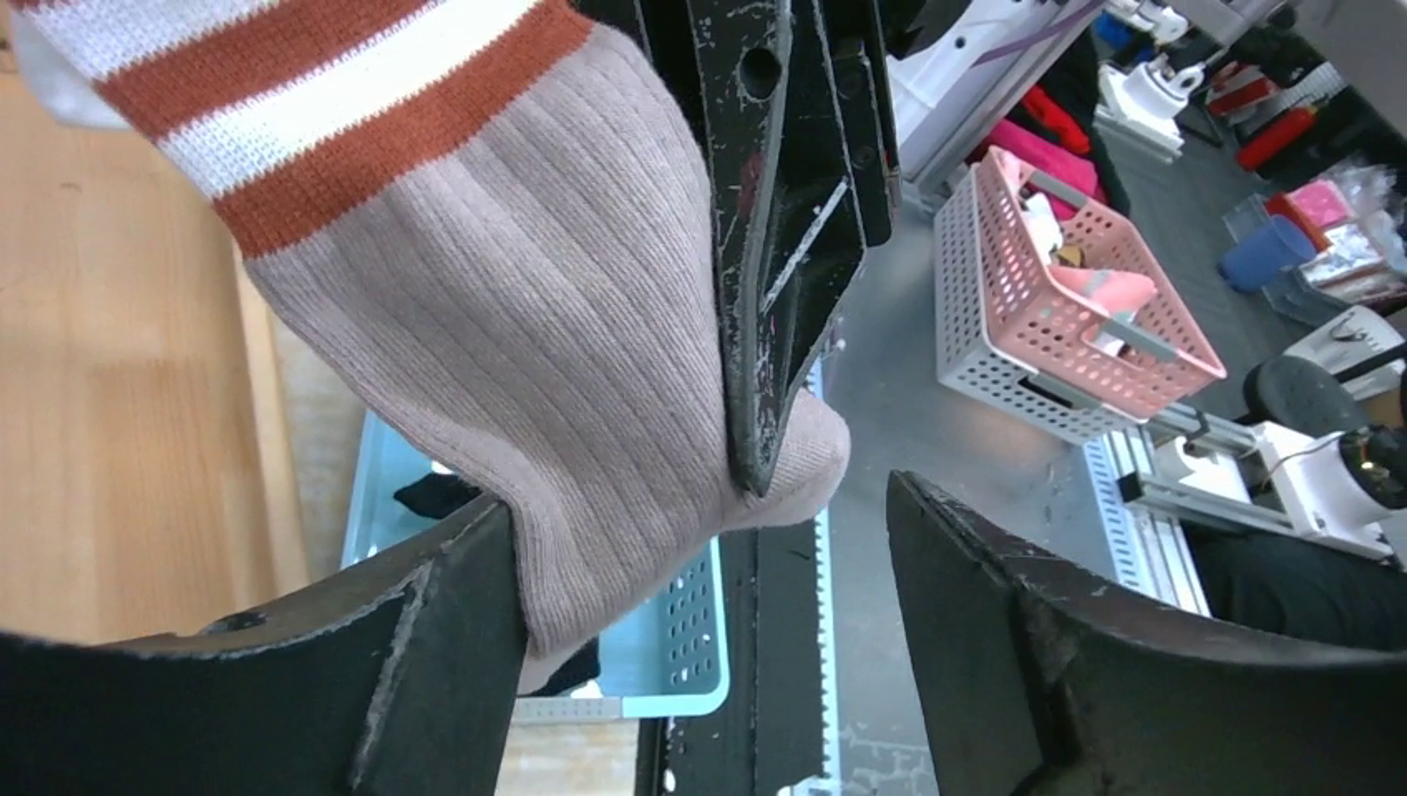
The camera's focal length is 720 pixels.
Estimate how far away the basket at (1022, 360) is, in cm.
73.4
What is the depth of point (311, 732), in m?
0.062
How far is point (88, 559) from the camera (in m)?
0.377
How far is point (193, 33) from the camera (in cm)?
9.6
